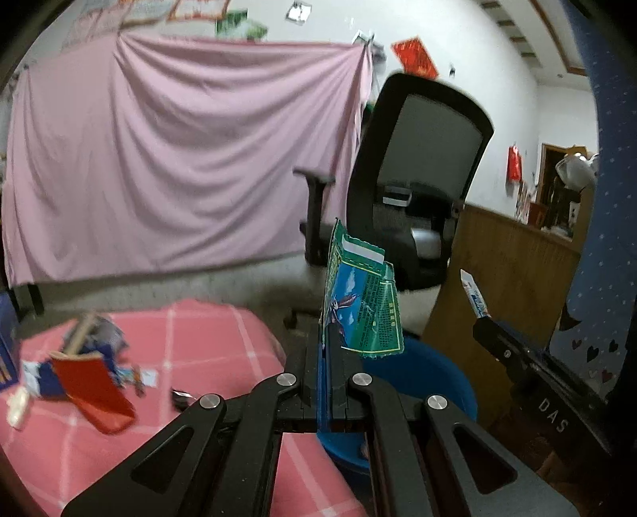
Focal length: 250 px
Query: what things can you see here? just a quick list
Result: office chair, pink cloths, blue bucket, green and blue packet, gripper, wooden furniture
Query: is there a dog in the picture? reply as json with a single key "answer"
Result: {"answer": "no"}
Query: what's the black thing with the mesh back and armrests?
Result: it's an office chair.
Query: Where along the depth axis is the point at (x=395, y=370), counting from the camera? Answer in a sentence.
Result: It's roughly 401 millimetres from the lens.
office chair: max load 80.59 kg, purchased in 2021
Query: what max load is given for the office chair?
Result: 80.59 kg
